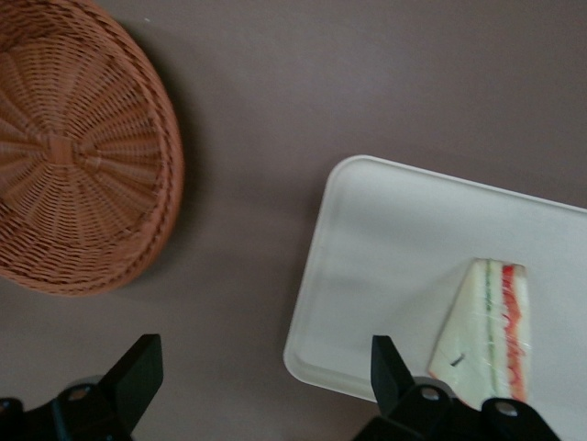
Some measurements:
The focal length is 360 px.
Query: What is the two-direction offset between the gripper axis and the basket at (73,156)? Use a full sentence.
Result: To center the basket at (73,156) on the tool axis, the gripper moves 0.218 metres left and 0.088 metres up.
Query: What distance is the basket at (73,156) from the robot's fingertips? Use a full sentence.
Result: The basket at (73,156) lies roughly 0.324 metres from the fingertips.
